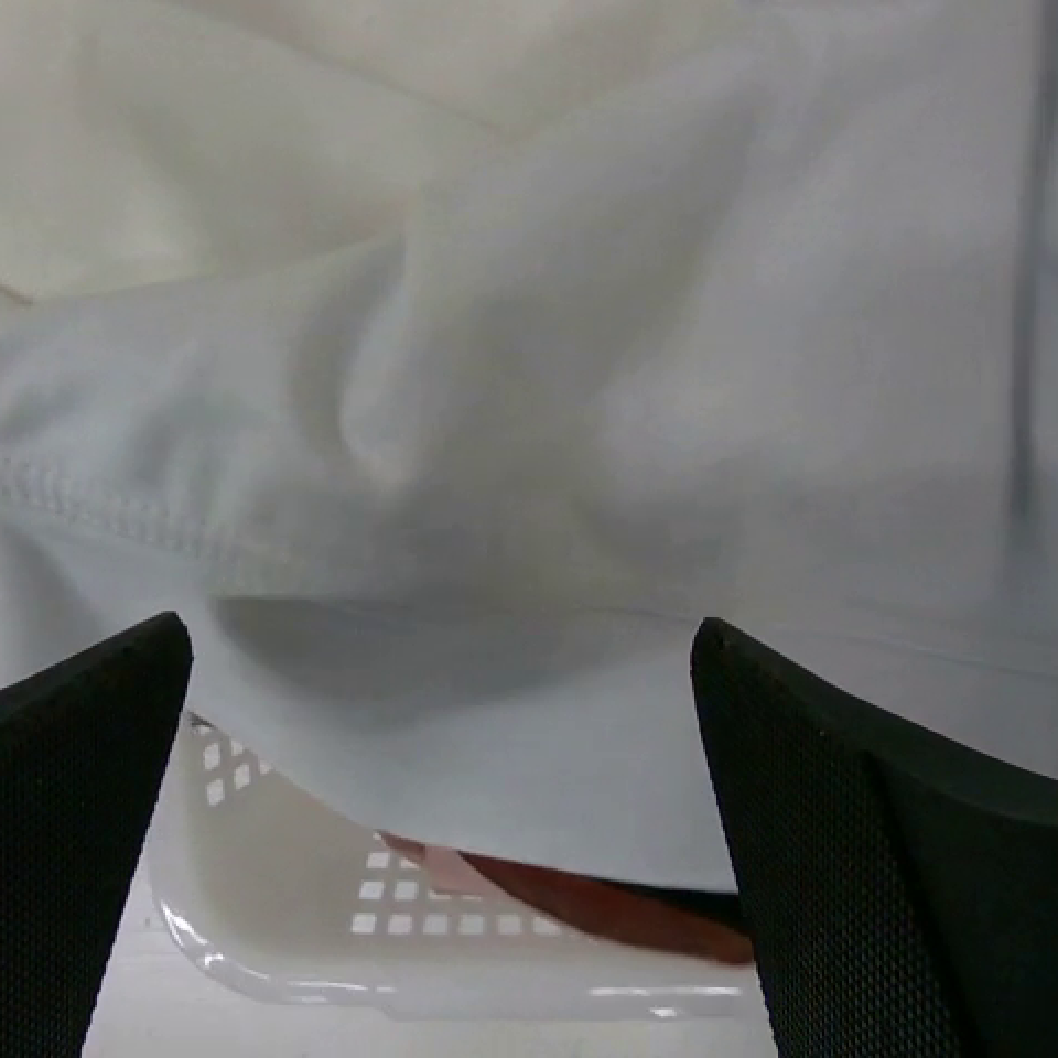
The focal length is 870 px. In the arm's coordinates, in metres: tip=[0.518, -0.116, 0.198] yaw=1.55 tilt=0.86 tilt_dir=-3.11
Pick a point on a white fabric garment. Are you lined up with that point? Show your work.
White fabric garment: pixel (776, 347)
Going straight down, the gripper lands at: (454, 612)
Gap right in the image ≈ 0.072 m
Gap up in the image ≈ 0.059 m
Image right, in the arm's axes = (cos(yaw), sin(yaw)) = (cos(1.55), sin(1.55)) = (0.021, 1.000)
Image up, in the arm's axes = (-sin(yaw), cos(yaw)) = (-1.000, 0.021)
Move = gap right * image right + gap up * image up = 0.072 * (0.021, 1.000) + 0.059 * (-1.000, 0.021) = (-0.057, 0.073) m
Target = tip + move = (0.518, -0.116) + (-0.057, 0.073) = (0.461, -0.043) m
Distance to move = sqrt((-0.057)^2 + 0.073^2) = 0.093 m
Lined up (within 0.02 m)? 0.093 >= 0.02, so no
